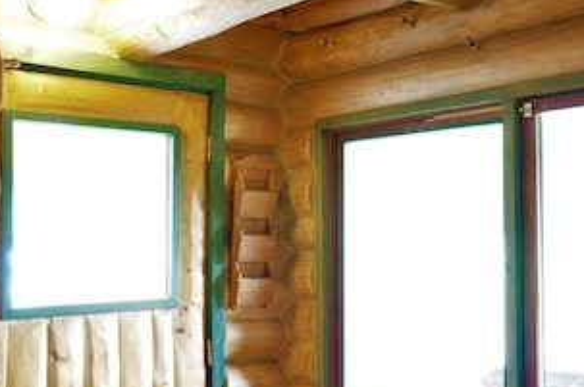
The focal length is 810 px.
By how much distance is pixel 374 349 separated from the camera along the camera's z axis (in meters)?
3.98

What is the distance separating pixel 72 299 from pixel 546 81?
2.19m

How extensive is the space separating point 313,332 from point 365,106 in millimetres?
1187

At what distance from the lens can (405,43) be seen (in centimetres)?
372

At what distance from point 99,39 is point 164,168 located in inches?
26.0

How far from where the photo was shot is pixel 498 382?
11.2 feet

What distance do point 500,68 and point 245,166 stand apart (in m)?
1.42

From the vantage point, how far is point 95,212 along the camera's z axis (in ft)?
11.9

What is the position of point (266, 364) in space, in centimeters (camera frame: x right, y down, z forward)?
(-13, 90, 423)

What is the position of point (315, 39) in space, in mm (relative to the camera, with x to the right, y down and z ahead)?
(122, -794, 4171)

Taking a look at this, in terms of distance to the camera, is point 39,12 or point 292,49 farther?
point 292,49

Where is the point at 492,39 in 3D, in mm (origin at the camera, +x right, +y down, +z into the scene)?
(847, -650, 3383)

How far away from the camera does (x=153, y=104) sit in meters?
3.81

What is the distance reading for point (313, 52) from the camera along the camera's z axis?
418 centimetres

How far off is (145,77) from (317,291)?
1365 mm

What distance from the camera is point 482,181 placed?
3524 mm

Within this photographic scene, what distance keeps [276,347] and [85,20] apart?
74.9 inches

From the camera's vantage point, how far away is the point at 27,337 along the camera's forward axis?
338cm

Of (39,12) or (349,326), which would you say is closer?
(39,12)

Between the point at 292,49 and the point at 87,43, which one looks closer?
the point at 87,43

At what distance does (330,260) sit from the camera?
4107mm
